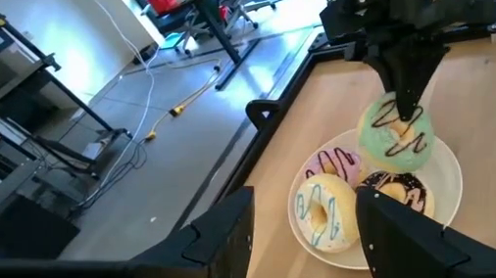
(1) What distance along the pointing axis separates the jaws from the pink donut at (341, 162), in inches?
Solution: 10 in
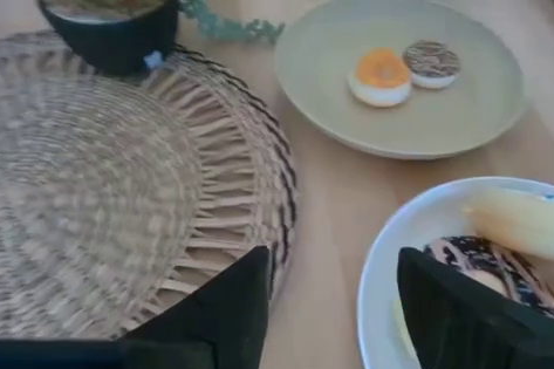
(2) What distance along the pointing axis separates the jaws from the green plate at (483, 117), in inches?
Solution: 8 in
